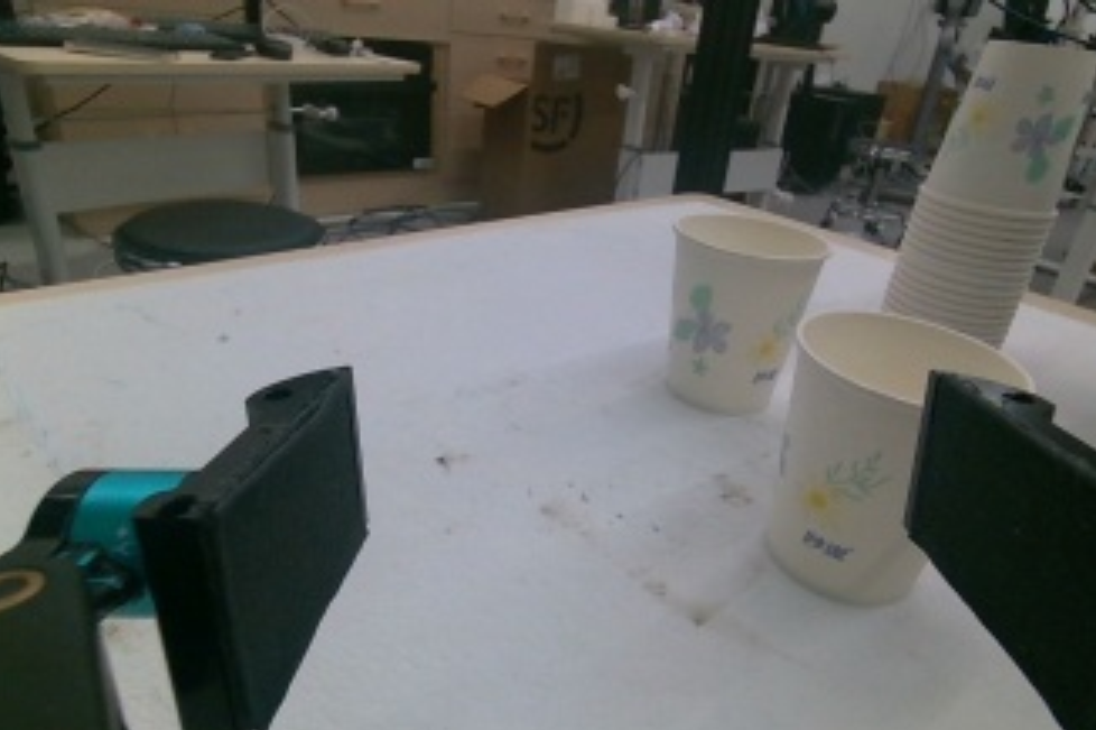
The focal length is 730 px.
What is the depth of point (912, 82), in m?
3.711
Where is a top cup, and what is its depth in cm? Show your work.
Pixel: (1010, 142)
Edges: (960, 105), (1072, 141)
Size in the image = sqrt((1072 - 960)^2 + (141 - 105)^2) = 118 px
True size: about 5.7 cm
Depth = focal length * true size / size in the image = 730 * 5.7 / 118 = 35.3 cm
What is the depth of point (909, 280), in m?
0.426
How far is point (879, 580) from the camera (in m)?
0.240
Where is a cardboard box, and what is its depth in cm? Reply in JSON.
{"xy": [553, 119], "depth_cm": 259.8}
